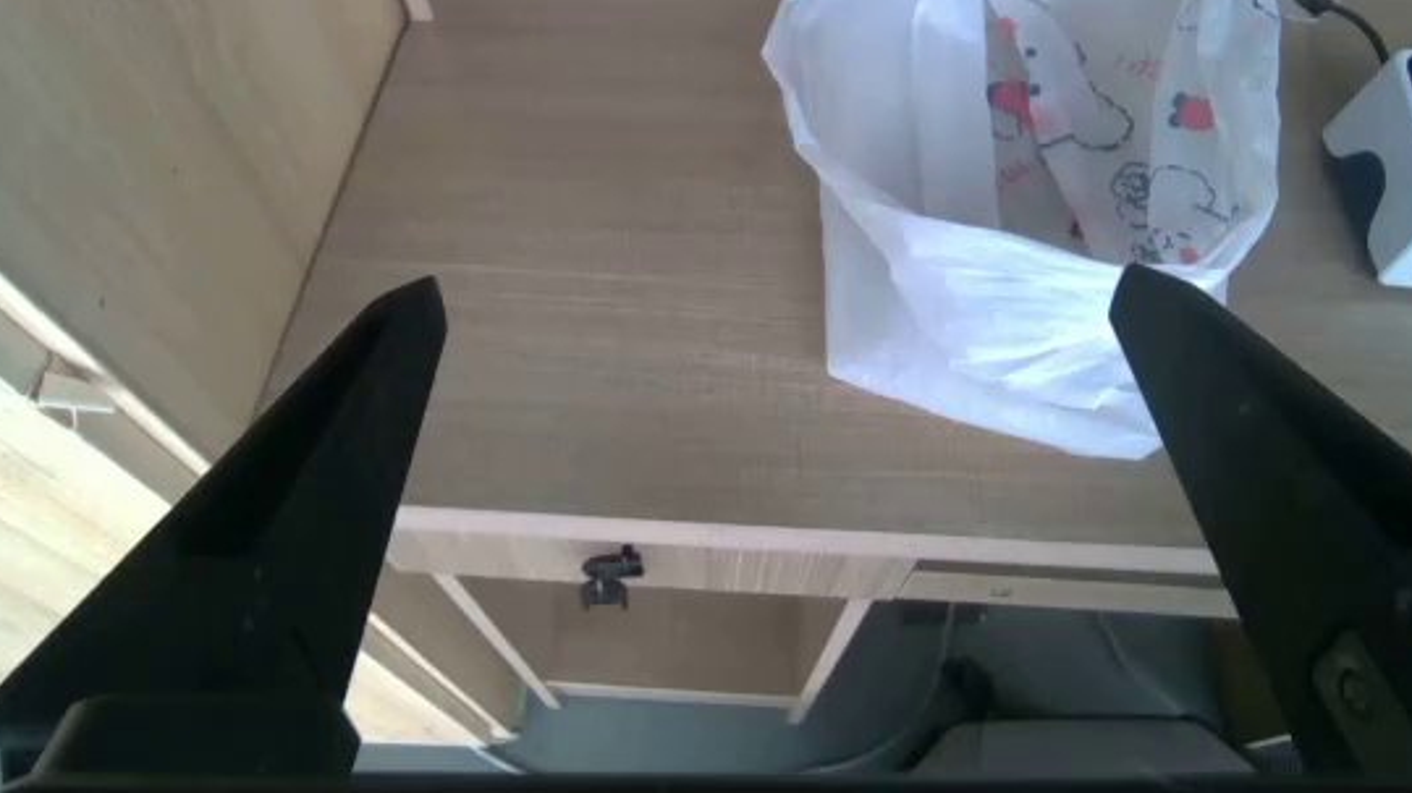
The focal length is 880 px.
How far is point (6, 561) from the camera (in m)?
0.420
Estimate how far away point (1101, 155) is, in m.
0.456
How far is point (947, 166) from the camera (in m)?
0.439
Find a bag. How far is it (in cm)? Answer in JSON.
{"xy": [1036, 140], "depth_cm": 46.8}
